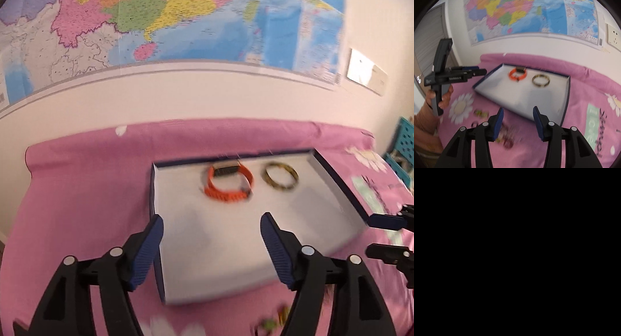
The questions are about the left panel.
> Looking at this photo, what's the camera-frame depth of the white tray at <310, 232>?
197 millimetres
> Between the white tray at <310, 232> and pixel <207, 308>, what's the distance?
163 millimetres
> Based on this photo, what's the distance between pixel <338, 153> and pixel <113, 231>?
476 millimetres
